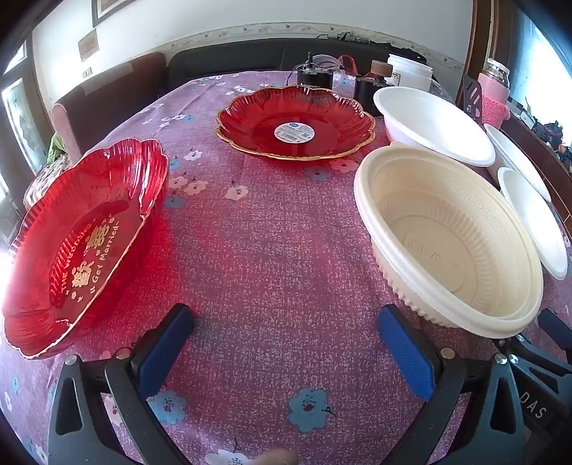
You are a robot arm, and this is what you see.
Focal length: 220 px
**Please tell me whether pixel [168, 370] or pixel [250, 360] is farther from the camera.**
pixel [250, 360]

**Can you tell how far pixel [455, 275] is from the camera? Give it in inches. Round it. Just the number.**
5

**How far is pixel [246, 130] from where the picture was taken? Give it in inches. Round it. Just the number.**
8

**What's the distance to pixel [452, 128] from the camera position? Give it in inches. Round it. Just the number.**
8

